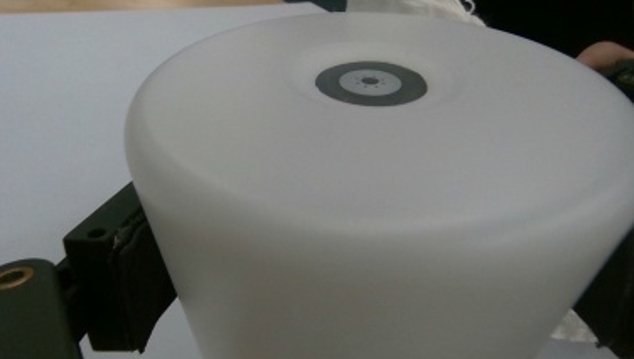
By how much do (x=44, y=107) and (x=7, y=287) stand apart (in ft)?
0.691

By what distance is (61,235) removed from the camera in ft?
0.551

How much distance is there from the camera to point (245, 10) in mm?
468

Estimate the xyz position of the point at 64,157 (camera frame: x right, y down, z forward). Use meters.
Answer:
(-0.140, -0.012, 0.201)

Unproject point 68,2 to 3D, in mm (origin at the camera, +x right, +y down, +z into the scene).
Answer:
(-255, -182, 367)

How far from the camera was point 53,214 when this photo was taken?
0.174m

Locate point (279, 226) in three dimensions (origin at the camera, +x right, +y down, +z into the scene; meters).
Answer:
(-0.005, 0.007, 0.051)

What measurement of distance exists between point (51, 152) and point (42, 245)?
64mm

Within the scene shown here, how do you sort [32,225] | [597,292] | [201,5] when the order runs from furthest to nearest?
[201,5] > [32,225] > [597,292]

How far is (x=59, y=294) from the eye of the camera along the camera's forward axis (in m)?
0.061

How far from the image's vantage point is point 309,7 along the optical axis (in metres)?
0.561

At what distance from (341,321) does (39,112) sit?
24.8 centimetres

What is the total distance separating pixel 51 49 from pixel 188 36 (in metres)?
0.122

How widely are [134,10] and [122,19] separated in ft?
0.090

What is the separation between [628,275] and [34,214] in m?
0.217

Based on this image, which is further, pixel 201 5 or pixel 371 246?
pixel 201 5

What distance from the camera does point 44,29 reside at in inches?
11.46

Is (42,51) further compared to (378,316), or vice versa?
(42,51)

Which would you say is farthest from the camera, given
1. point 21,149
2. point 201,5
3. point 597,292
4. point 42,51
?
point 201,5

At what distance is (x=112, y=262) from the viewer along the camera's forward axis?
0.067 metres

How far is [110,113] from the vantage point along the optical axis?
0.239 metres

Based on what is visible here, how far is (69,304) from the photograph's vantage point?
65 millimetres

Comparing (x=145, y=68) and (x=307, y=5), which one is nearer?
(x=145, y=68)
